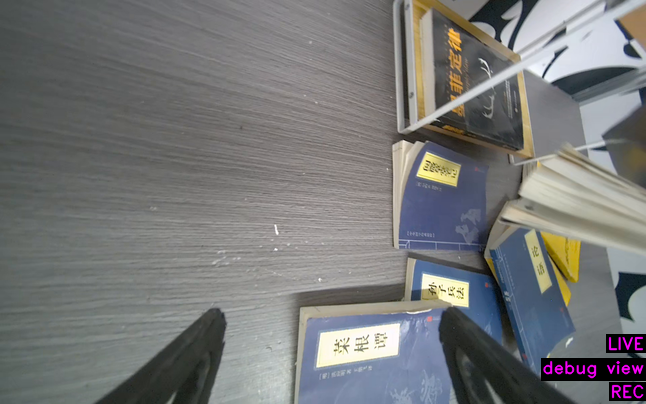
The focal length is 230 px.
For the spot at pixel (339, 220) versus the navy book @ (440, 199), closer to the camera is the spot at pixel (339, 220).
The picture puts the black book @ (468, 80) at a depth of 0.32 m.
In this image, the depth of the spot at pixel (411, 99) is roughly 0.30 m.
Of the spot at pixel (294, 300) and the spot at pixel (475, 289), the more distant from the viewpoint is the spot at pixel (475, 289).
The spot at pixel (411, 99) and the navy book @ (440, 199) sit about 0.13 m from each other.
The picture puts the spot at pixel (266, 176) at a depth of 0.23 m.
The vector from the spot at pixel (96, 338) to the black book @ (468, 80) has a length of 0.46 m.
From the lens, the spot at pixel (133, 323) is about 0.17 m away.
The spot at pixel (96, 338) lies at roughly 0.16 m from the camera.
